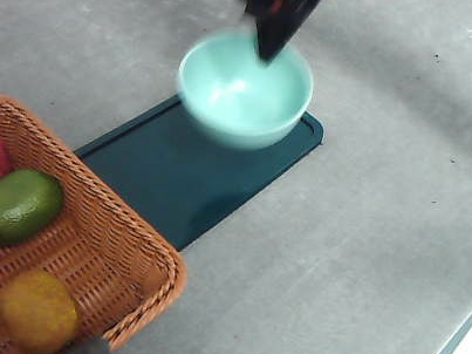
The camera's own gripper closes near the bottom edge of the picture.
Operator: From the fingertips, how far forward (along the gripper axis) is the yellow-brown fruit? In inches, please.
Robot: 10 inches along the approach axis.
Operator: how far forward must the claw go to be level with the wicker basket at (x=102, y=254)
In inches, please.
Robot: Looks like 14 inches.
Operator: What's the straight-line gap from fingertip to the green fruit? In inches, please.
Robot: It's 17 inches.
Operator: Give me the side offset to the wicker basket, measured from the fingertips. In inches, please.
Robot: For the wicker basket: 8 inches left.
Operator: Relative to where the hand is now, is the yellow-brown fruit left or right?
Robot: Should be left.
